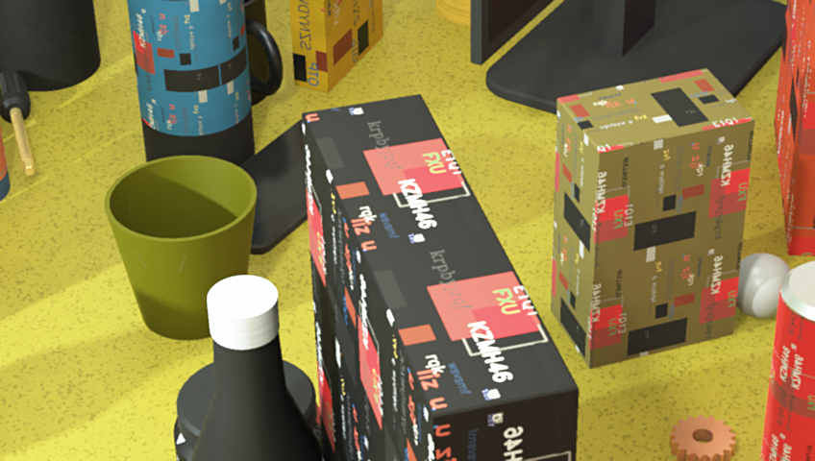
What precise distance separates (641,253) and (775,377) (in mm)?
127

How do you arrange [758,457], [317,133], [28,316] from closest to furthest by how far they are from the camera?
[317,133]
[758,457]
[28,316]

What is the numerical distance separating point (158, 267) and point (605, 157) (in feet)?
0.895

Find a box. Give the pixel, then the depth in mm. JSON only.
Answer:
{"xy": [649, 215], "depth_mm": 1081}

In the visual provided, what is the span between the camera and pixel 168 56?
4.079 ft

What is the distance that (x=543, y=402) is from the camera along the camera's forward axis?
662 mm

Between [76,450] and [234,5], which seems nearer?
[76,450]

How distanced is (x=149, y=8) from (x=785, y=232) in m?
0.437

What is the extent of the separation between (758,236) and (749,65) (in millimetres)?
201

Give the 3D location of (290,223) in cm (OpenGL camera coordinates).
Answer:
(-7.6, 0.5, -124.9)

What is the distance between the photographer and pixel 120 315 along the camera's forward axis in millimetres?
1185

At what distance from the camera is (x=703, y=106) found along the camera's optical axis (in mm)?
1079

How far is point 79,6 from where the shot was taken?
4.543 ft

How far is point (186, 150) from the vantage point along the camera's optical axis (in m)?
1.285

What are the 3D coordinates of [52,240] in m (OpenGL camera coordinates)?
(-0.233, -0.007, -1.252)

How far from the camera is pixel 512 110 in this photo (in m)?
1.371

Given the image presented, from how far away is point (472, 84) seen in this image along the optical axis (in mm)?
1402

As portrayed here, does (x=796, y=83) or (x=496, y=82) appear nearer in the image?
(x=796, y=83)

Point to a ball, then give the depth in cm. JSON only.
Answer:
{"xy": [760, 284], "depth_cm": 114.5}
